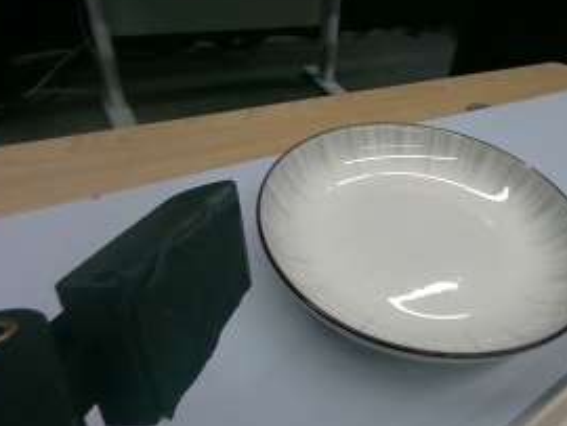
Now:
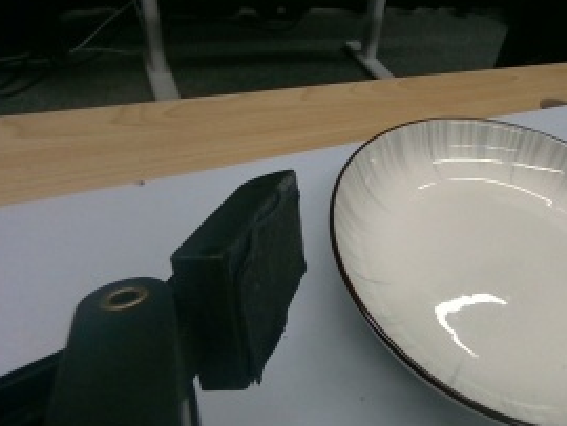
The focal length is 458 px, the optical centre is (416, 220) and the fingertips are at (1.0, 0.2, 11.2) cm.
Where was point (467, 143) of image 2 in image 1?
[384, 144]
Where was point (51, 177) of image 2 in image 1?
[13, 199]
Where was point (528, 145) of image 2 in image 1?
[438, 142]
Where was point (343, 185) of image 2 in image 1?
[270, 184]
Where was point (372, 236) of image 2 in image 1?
[298, 224]
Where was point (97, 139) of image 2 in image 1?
[55, 164]
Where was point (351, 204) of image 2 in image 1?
[278, 199]
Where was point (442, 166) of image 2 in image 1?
[363, 164]
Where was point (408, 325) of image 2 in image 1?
[327, 290]
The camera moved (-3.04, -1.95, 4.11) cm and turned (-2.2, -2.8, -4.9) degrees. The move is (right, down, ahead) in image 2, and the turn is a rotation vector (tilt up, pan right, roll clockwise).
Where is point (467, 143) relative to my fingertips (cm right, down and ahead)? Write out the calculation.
In image 1: (384, 144)
Lens distortion: small
Corrected for the turn = (384, 144) rotated by (2.2, 2.8, 4.9) degrees = (414, 124)
Disparity in x = 414 - 467 = -53 px
Pixels from centre = 414 - 416 = -2 px
Depth = (focal length × move right - pixels from centre × move ahead) / disparity = (458 × (-3.04) - (-2) × 4.11) / (-53) = (-1392.32 - (-8.22)) / (-53) = -1384.1 / (-53) = 26.1 cm
Right of the camera = (x - centre x) × depth / focal length = (467 - 416) × 26.1 / 458 = 2.9 cm
Down from the camera = (y - centre y) × depth / focal length = (143 - 220) × 26.1 / 458 = -4.4 cm
Offset = (right, down, depth) - fingertips = (2.9, -4.4, 26.1) - (1.0, 0.2, 11.2) = (1.9, -4.6, 14.9) cm
Is that point where the fingertips would close? no
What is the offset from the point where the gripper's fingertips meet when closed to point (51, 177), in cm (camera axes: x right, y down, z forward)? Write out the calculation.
In image 1: (13, 199)
Lens distortion: small
Corrected for the turn = (13, 199) rotated by (2.2, 2.8, 4.9) degrees = (53, 150)
Disparity in y = 150 - 177 = -27 px
Pixels from centre = 150 - 220 = -70 px
Depth = (focal length × move down - pixels from centre × move ahead) / disparity = (458 × (-1.95) - (-70) × 4.11) / (-27) = (-893.1 - (-287.7)) / (-27) = -605.4 / (-27) = 22.4 cm
Right of the camera ≈ -18.1 cm
Down from the camera ≈ -2.2 cm
Offset = (right, down, depth) - fingertips = (-18.1, -2.2, 22.4) - (1.0, 0.2, 11.2) = (-19.1, -2.4, 11.2) cm
Is that point where the fingertips would close? no
